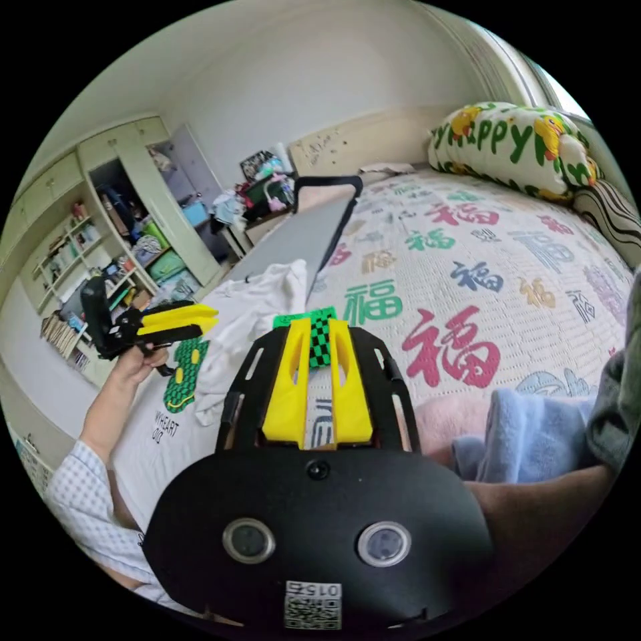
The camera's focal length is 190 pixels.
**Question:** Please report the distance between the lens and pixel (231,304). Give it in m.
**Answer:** About 0.508 metres.

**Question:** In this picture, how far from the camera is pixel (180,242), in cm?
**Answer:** About 188.2 centimetres.

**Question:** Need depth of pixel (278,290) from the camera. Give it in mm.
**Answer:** About 441 millimetres.

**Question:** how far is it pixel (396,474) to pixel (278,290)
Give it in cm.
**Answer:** About 43.8 centimetres.

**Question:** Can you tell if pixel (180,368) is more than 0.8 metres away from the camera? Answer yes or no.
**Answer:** No.

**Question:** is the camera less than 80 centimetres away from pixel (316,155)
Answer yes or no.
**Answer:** No.

